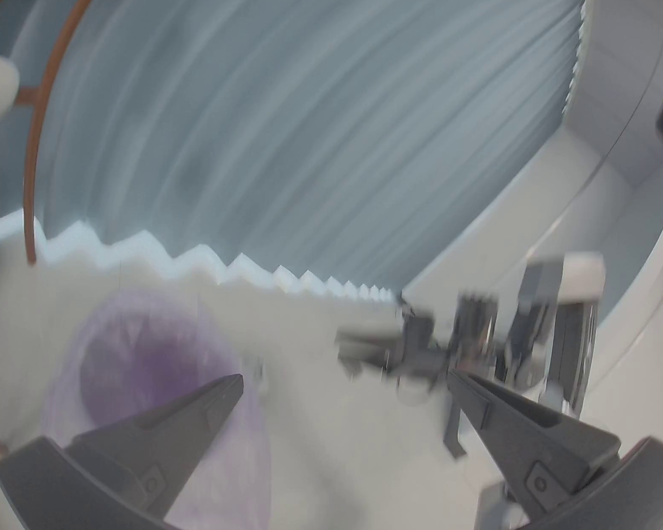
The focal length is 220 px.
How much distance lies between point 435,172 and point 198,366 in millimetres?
1191

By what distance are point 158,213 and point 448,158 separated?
1.231 meters

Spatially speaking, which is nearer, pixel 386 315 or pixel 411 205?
pixel 411 205

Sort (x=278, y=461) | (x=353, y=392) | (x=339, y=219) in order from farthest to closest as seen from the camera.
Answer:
(x=339, y=219) > (x=353, y=392) > (x=278, y=461)

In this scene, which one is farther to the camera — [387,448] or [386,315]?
[386,315]

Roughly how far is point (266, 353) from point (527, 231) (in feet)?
7.515

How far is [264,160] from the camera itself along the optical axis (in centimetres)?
63.5

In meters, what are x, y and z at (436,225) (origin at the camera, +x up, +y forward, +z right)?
(0.285, 1.468, 0.751)

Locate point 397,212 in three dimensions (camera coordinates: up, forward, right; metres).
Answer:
(0.279, 1.108, 0.346)

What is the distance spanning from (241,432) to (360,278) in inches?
50.48

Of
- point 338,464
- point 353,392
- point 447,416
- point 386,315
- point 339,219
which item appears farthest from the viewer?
point 386,315

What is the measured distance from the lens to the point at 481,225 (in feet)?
6.000

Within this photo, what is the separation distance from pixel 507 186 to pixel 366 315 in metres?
1.812

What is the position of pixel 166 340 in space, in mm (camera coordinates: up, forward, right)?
(-110, 270, -244)

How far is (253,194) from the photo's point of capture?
27.02 inches

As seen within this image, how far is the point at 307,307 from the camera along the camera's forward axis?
1035mm

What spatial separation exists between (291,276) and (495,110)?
4.497 feet

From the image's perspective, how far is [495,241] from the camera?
5.727 ft

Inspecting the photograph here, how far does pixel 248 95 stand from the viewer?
1.424 feet

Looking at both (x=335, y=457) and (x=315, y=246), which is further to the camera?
(x=315, y=246)

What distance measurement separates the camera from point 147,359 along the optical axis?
0.782 ft

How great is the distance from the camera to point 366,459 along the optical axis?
0.566 metres

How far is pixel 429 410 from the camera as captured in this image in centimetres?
103.4
